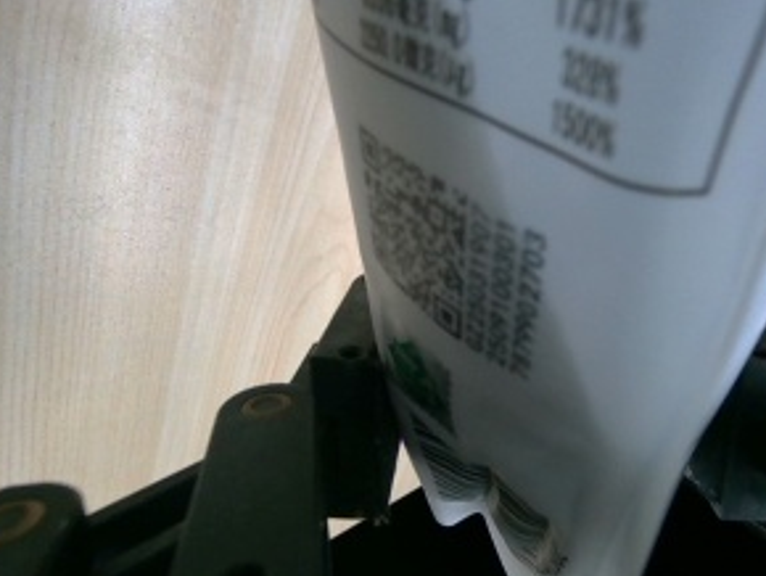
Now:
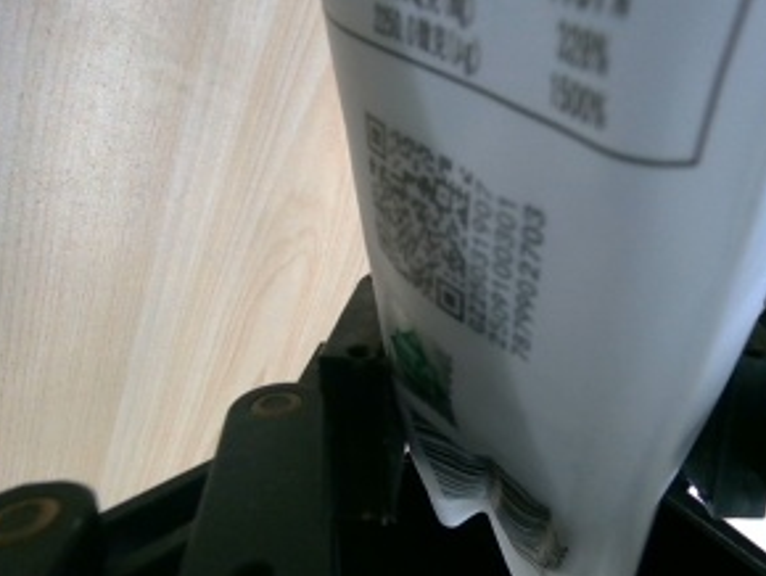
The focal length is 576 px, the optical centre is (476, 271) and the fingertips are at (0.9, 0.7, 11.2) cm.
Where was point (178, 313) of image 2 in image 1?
[215, 336]
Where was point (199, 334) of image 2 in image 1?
[236, 356]
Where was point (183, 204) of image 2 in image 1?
[215, 226]
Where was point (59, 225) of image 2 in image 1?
[94, 252]
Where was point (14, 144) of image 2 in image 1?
[48, 172]
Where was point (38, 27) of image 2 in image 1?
[66, 54]
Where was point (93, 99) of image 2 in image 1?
[122, 123]
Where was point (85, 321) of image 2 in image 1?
[124, 347]
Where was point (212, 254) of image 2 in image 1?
[246, 275]
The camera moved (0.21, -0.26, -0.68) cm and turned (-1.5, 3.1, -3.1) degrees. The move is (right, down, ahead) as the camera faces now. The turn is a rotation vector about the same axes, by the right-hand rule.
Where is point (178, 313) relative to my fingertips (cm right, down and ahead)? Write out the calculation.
Same point in image 1: (215, 336)
Lens distortion: small
Without the rotation = (215, 336) rotated by (1.5, -3.1, 3.1) degrees = (174, 307)
Parallax in y = 307 - 313 = -6 px, too small to triangulate
Estimated depth ≈ 22.7 cm
Right of the camera ≈ -11.9 cm
Down from the camera ≈ 1.7 cm
Offset = (right, down, depth) - fingertips = (-11.9, 1.7, 22.7) - (0.9, 0.7, 11.2) = (-12.8, 1.0, 11.5) cm
Would closing now pinch that exact spot? no
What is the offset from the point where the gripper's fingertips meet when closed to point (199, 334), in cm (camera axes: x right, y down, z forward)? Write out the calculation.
Same point in image 1: (236, 356)
Lens distortion: small
Without the rotation = (236, 356) rotated by (1.5, -3.1, 3.1) degrees = (195, 328)
Parallax in y = 328 - 334 = -6 px, too small to triangulate
Estimated depth ≈ 24.1 cm
Right of the camera = (x - centre x) * depth / focal length = (199 - 476) * 24.1 / 576 = -11.6 cm
Down from the camera = (y - centre y) * depth / focal length = (334 - 271) * 24.1 / 576 = 2.6 cm
Offset = (right, down, depth) - fingertips = (-11.6, 2.6, 24.1) - (0.9, 0.7, 11.2) = (-12.5, 1.9, 12.9) cm
Would closing now pinch that exact spot? no
